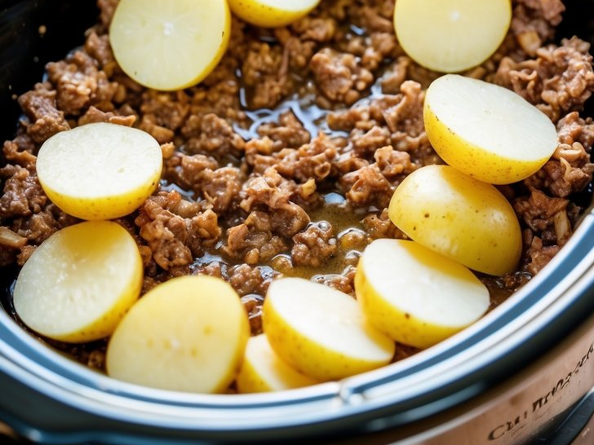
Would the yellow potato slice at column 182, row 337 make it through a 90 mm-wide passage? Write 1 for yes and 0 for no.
1
